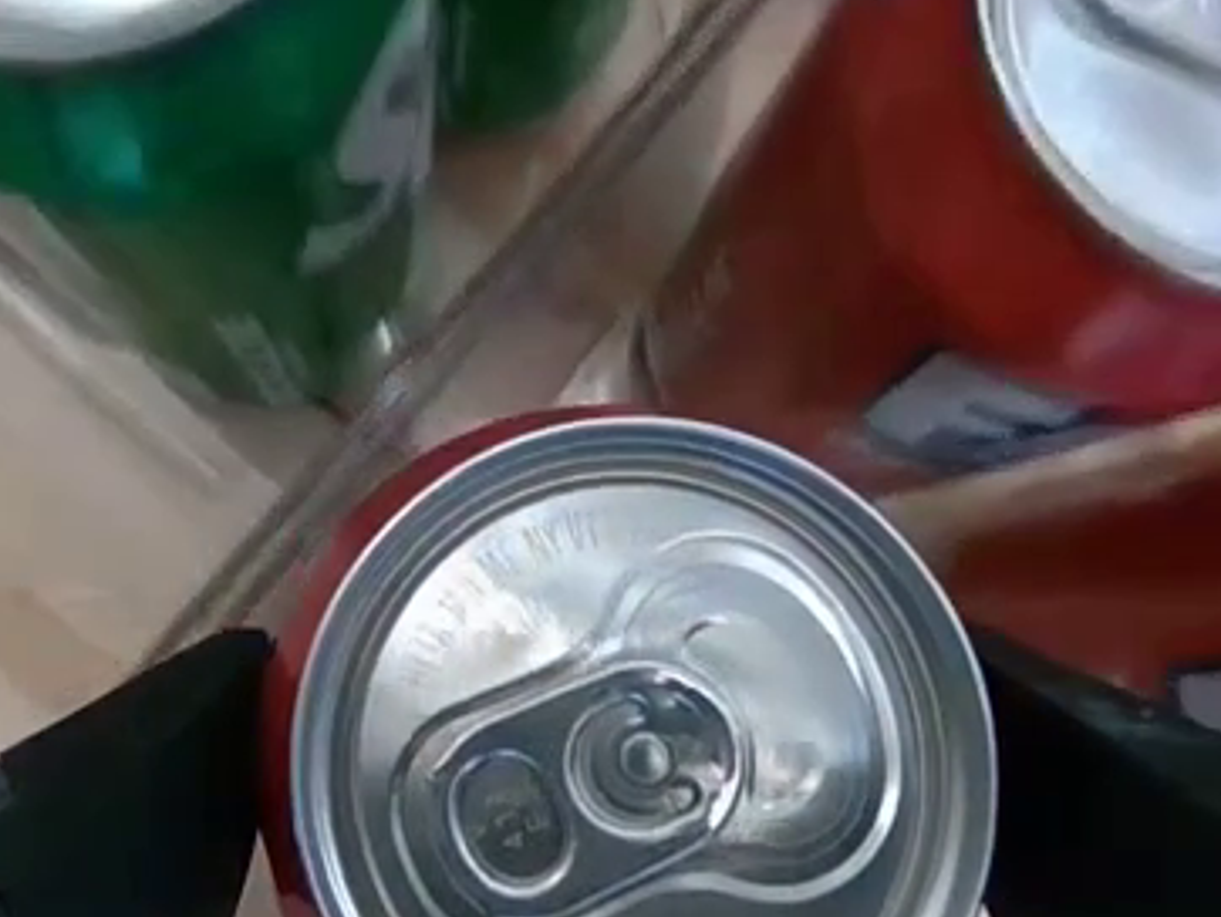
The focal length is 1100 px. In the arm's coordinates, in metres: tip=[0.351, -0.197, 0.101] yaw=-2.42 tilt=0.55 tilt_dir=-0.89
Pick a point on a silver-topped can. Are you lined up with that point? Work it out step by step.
Silver-topped can: pixel (635, 770)
Spot straight below the gripper: (590, 679)
Offset right in the image ≈ 0.000 m
Offset up in the image ≈ -0.007 m
Image right, in the arm's axes = (cos(yaw), sin(yaw)) = (cos(-2.42), sin(-2.42)) = (-0.751, -0.661)
Image up, in the arm's axes = (-sin(yaw), cos(yaw)) = (0.661, -0.751)
Move = offset right * image right + offset up * image up = 0.000 * (-0.751, -0.661) + (-0.007) * (0.661, -0.751) = (-0.005, 0.005) m
New position = tip + move = (0.351, -0.197) + (-0.005, 0.005) = (0.346, -0.192) m
Distance to move = sqrt((-0.005)^2 + 0.005^2) = 0.007 m
Lined up (within 0.02 m)? 0.007 < 0.02, so yes
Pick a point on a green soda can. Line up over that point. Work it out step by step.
Green soda can: pixel (139, 48)
Spot straight below the gripper: (590, 679)
Offset right in the image ≈ -0.040 m
Offset up in the image ≈ 0.053 m
Image right, in the arm's axes = (cos(yaw), sin(yaw)) = (cos(-2.42), sin(-2.42)) = (-0.751, -0.661)
Image up, in the arm's axes = (-sin(yaw), cos(yaw)) = (0.661, -0.751)
Move = offset right * image right + offset up * image up = -0.040 * (-0.751, -0.661) + 0.053 * (0.661, -0.751) = (0.065, -0.013) m
New position = tip + move = (0.351, -0.197) + (0.065, -0.013) = (0.416, -0.210) m
Distance to move = sqrt(0.065^2 + (-0.013)^2) = 0.066 m
Already lined up (within 0.02 m)? 0.066 >= 0.02, so no
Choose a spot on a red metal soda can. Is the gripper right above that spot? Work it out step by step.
Red metal soda can: pixel (1158, 119)
Spot straight below the gripper: (590, 679)
Offset right in the image ≈ 0.047 m
Offset up in the image ≈ 0.047 m
Image right, in the arm's axes = (cos(yaw), sin(yaw)) = (cos(-2.42), sin(-2.42)) = (-0.751, -0.661)
Image up, in the arm's axes = (-sin(yaw), cos(yaw)) = (0.661, -0.751)
Move = offset right * image right + offset up * image up = 0.047 * (-0.751, -0.661) + 0.047 * (0.661, -0.751) = (-0.004, -0.066) m
New position = tip + move = (0.351, -0.197) + (-0.004, -0.066) = (0.347, -0.263) m
Distance to move = sqrt((-0.004)^2 + (-0.066)^2) = 0.066 m
Lined up (within 0.02 m)? 0.066 >= 0.02, so no
